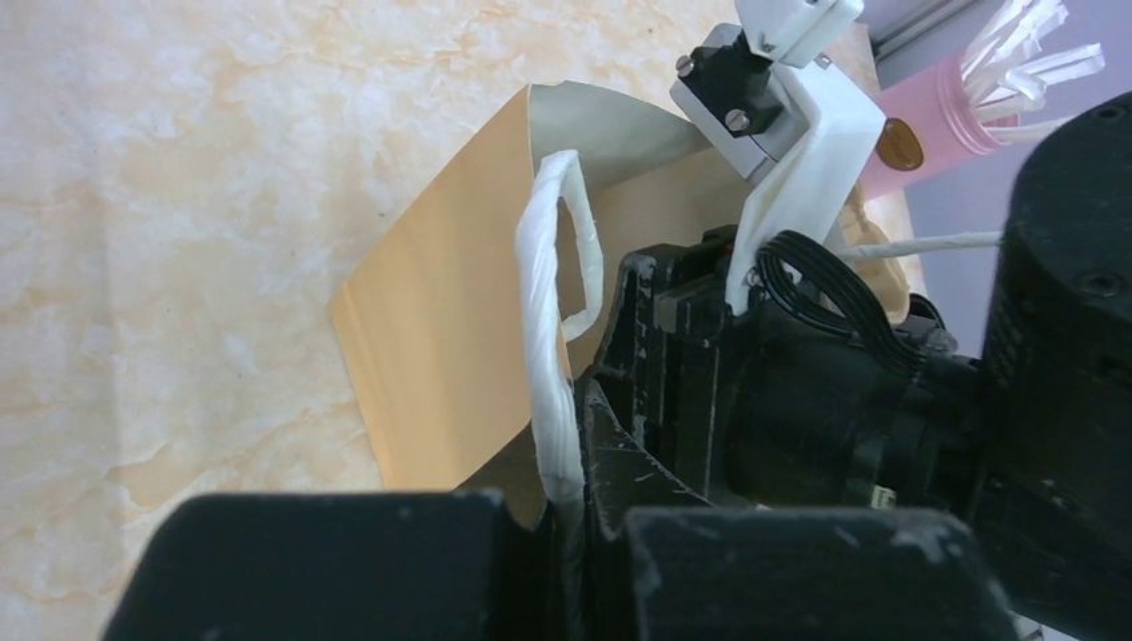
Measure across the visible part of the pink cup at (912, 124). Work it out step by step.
True span ~ 9.6 cm
Edge pixels: (894, 87), (936, 172)
Apparent span = sqrt((936 - 894)**2 + (172 - 87)**2) = 95 px
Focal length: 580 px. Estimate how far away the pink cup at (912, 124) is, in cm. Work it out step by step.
Depth = focal length * true span / apparent span = 580 * 9.6 / 95 = 58.6 cm
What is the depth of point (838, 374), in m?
0.15
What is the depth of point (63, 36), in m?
0.32
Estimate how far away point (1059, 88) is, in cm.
64.4
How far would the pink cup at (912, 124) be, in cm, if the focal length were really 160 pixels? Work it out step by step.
Depth = focal length * true span / apparent span = 160 * 9.6 / 95 = 16.2 cm
